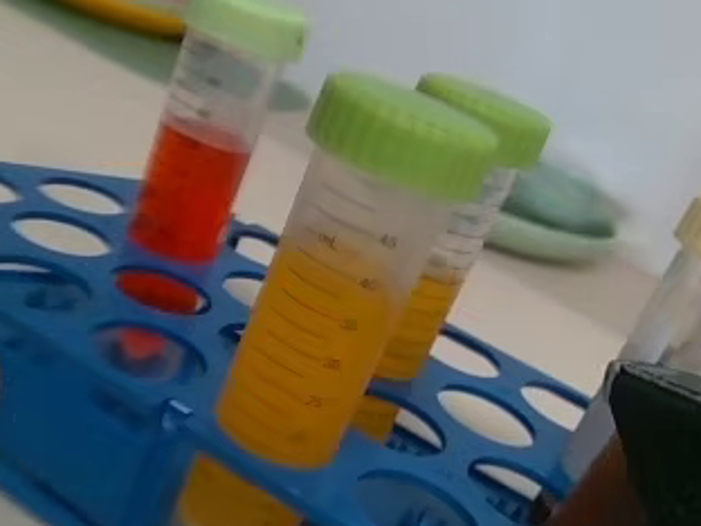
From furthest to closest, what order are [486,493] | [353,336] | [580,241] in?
[580,241], [486,493], [353,336]

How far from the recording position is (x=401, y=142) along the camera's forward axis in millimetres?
156

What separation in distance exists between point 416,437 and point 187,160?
9.7cm

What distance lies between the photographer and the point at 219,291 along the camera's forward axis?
24.6 cm

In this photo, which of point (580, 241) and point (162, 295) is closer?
point (162, 295)

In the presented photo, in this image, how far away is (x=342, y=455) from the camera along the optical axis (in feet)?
0.630

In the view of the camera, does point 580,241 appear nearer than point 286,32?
No

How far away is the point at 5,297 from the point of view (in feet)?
0.636

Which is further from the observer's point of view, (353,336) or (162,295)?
(162,295)

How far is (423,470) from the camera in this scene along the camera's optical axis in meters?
0.200

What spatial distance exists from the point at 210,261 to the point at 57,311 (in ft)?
0.231

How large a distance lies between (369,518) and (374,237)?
0.204 ft

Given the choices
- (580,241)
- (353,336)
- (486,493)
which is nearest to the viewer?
(353,336)

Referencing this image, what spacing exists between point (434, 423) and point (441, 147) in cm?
9.1

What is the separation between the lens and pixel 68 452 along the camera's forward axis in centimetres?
19.1

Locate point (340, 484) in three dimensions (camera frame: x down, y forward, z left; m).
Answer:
(0.046, 0.182, 0.002)

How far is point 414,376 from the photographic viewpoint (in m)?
0.247

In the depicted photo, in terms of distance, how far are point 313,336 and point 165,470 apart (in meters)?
0.047

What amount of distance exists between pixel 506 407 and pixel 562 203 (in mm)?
361

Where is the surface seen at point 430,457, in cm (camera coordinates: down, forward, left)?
(4.6, 20.9, -1.8)

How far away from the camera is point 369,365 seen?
179 mm

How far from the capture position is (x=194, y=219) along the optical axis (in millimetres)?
253

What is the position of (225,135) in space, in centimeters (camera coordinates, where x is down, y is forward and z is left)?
(-3.5, 24.5, 3.5)
